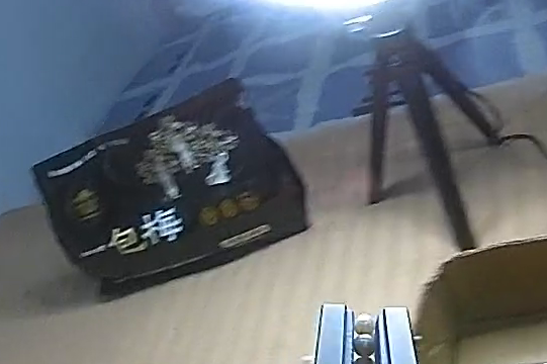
Input: In photo terms, if a rope tied to the black snack bag seen at (x=186, y=188) is pulled leftwards, does the black snack bag seen at (x=186, y=188) move toward the centre or away from the centre?
Output: away from the centre
Input: To find the black snack bag seen at (x=186, y=188) in a copy of this photo rotated 180 degrees, should you look on the right or left?
Output: right
